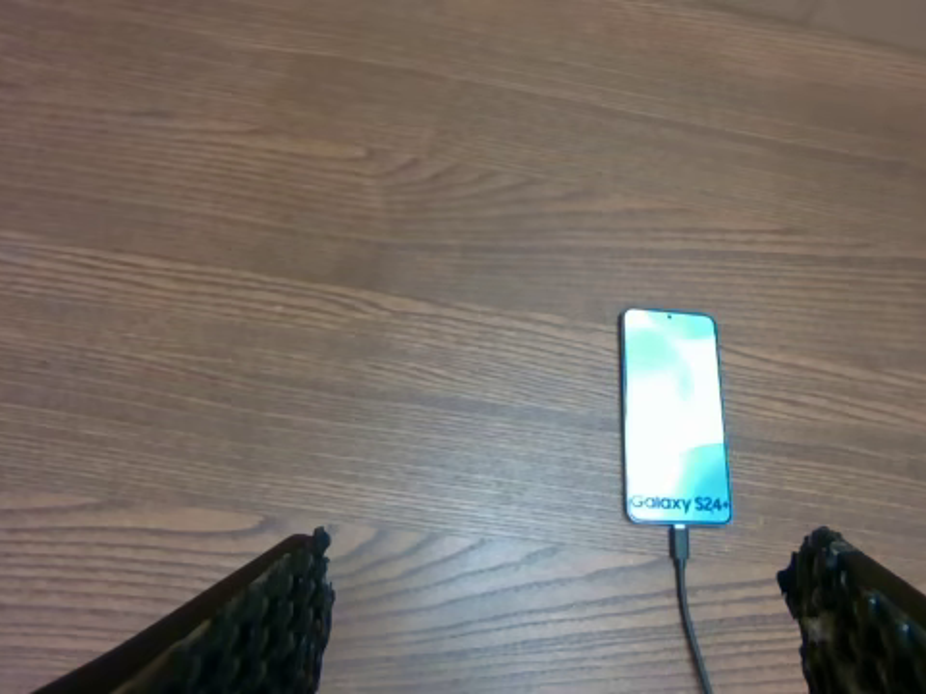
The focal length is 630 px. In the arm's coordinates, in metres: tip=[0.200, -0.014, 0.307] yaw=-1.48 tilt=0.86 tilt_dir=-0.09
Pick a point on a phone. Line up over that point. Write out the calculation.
Phone: pixel (676, 452)
Going straight down, the gripper lands at: (430, 592)
Offset right in the picture ≈ 0.164 m
Offset up in the picture ≈ 0.096 m
Picture right, in the arm's axes = (cos(yaw), sin(yaw)) = (cos(-1.48), sin(-1.48)) = (0.091, -0.996)
Picture up, in the arm's axes = (-sin(yaw), cos(yaw)) = (0.996, 0.091)
Move = offset right * picture right + offset up * picture up = 0.164 * (0.091, -0.996) + 0.096 * (0.996, 0.091) = (0.111, -0.155) m
Goal = tip + move = (0.200, -0.014) + (0.111, -0.155) = (0.311, -0.169) m
Length of the move = sqrt(0.111^2 + (-0.155)^2) = 0.191 m
Lined up before the move (within 0.02 m)? 0.191 >= 0.02, so no
